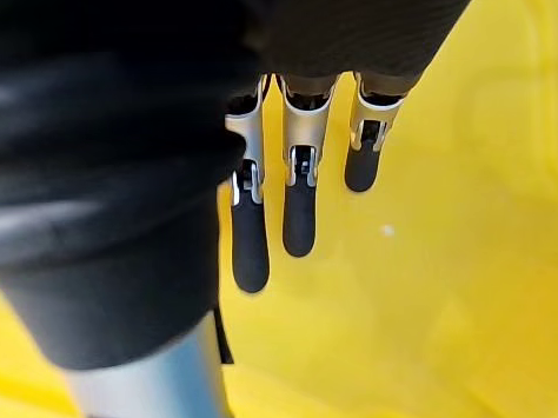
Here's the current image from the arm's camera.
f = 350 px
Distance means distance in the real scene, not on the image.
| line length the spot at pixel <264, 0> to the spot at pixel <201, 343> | 2.3 in |
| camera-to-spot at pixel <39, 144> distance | 1.7 in |
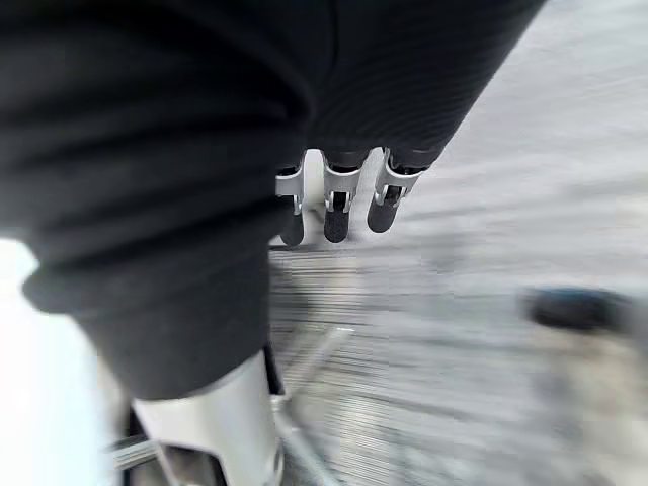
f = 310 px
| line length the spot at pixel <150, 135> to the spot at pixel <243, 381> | 2.0 in |
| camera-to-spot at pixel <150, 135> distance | 1.7 in |
